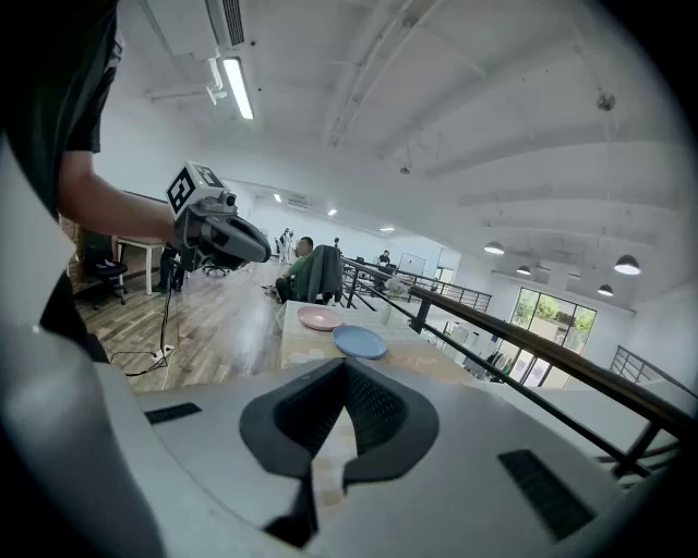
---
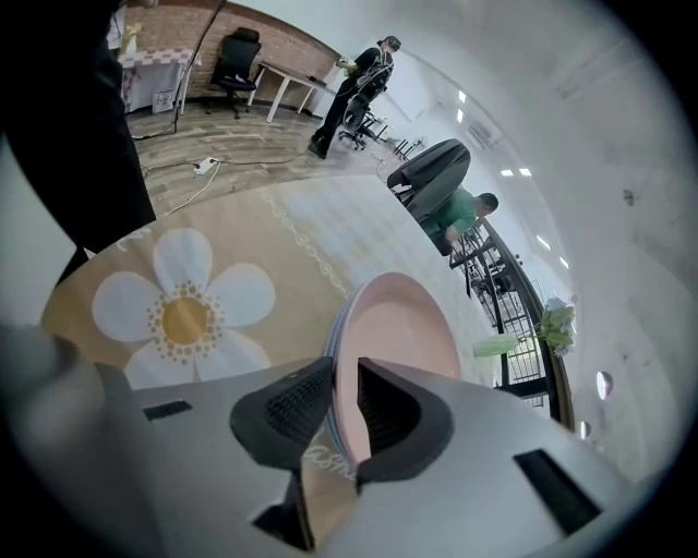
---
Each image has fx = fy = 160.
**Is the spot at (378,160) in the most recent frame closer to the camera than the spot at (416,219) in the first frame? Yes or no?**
yes

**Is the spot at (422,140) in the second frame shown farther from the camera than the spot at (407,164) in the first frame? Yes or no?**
yes

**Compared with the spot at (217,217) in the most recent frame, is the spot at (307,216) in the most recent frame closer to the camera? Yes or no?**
no

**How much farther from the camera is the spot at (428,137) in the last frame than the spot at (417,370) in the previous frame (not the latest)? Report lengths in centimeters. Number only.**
333.0

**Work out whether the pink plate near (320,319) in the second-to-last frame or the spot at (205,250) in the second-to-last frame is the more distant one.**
pink plate near (320,319) in the second-to-last frame

